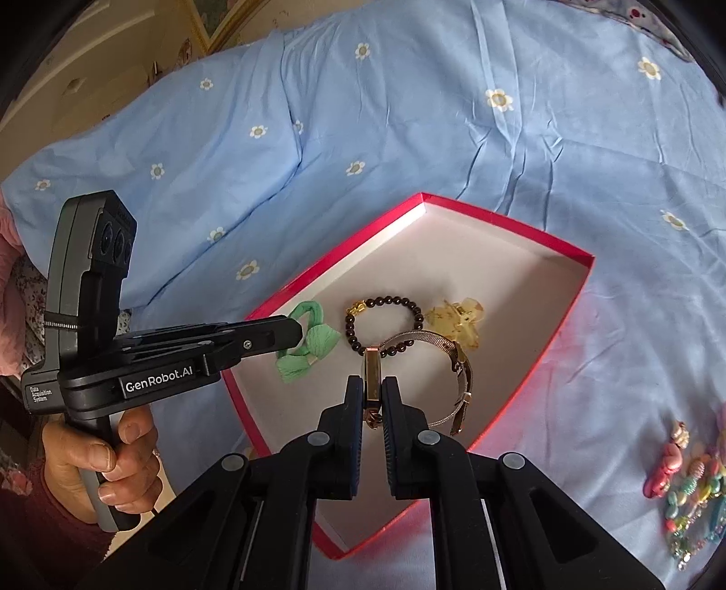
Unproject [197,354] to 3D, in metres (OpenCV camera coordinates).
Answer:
(-0.078, 0.020, 0.108)

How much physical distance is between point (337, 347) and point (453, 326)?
96 millimetres

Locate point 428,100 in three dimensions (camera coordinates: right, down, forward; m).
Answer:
(0.110, -0.389, 0.398)

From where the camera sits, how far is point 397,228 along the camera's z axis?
0.31 metres

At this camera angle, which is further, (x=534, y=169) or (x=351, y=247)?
(x=534, y=169)

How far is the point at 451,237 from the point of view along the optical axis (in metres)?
0.28

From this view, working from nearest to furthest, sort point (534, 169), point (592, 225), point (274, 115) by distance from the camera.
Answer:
point (592, 225) < point (534, 169) < point (274, 115)

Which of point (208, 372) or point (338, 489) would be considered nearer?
point (338, 489)

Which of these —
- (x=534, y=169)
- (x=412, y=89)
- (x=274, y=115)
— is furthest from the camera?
(x=274, y=115)

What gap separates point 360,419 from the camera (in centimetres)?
9.1

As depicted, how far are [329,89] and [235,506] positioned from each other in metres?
0.76

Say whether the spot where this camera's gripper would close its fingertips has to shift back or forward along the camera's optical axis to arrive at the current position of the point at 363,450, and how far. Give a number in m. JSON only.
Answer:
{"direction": "forward", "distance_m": 0.036}

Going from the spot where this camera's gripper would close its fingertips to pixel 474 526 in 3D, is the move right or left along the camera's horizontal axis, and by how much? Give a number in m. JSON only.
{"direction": "right", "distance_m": 0.022}

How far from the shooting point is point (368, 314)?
0.24 meters

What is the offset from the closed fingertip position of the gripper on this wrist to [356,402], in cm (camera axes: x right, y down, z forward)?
(-0.6, -0.3, -3.1)

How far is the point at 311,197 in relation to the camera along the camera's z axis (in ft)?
1.75

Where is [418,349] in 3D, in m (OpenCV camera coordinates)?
(0.037, 0.029, 0.206)

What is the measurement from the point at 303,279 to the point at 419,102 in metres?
0.42

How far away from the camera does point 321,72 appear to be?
1.650ft

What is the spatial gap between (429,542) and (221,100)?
38.89 inches

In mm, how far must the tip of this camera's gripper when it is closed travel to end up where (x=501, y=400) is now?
90

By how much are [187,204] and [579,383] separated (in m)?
0.76

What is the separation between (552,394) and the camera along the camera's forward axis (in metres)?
0.15

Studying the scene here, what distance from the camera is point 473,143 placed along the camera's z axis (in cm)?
38.5

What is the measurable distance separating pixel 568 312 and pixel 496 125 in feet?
1.19

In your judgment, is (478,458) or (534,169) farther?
(534,169)

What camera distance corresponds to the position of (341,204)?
451mm
